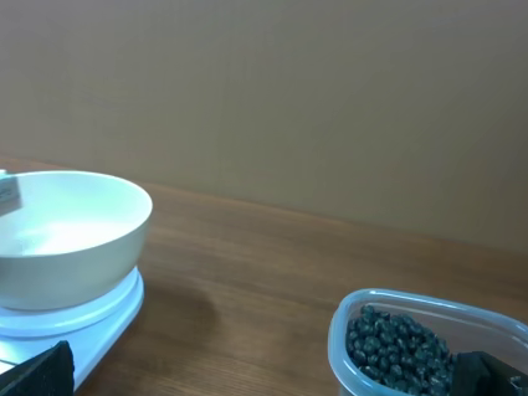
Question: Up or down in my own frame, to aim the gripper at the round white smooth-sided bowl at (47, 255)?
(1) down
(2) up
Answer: 1

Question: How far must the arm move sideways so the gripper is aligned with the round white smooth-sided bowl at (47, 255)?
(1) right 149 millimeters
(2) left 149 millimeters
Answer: 2

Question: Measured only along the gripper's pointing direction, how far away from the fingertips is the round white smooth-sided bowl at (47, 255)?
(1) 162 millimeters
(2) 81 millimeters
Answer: 1

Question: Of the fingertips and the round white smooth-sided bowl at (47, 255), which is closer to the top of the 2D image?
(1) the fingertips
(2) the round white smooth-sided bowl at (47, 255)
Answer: 2

